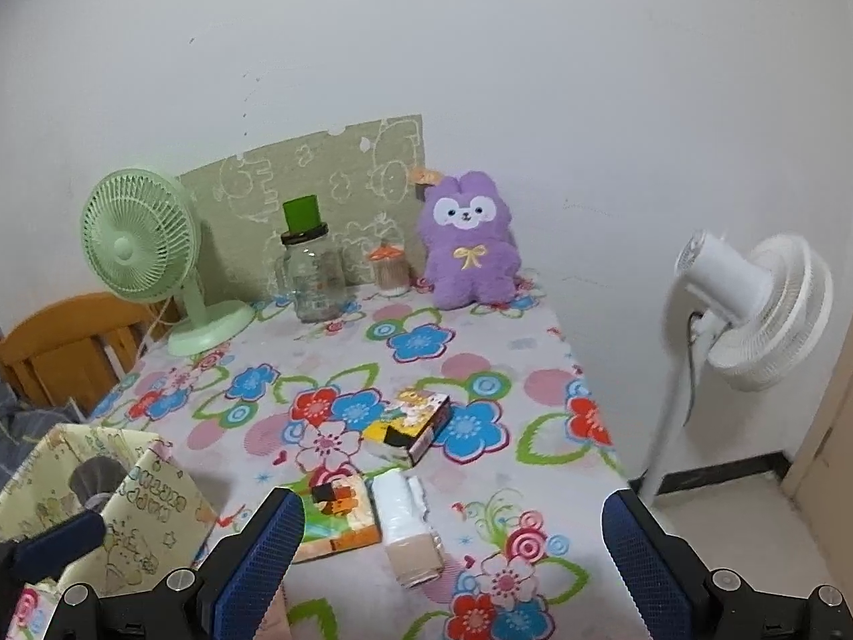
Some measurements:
Question: Would the green fan at 137,223 be cut away before the middle if you cropped the photo bit by bit from its left side?
Answer: yes

Question: Suppose someone exchanges the positions of the white fan at 769,302 and the purple plush; where would the purple plush sit relative to the white fan at 769,302 in the photo, left or right?
Answer: right

Question: Asked which side of the purple plush the white fan at 769,302 is on, which answer would be the truth, right or left?
Answer: right

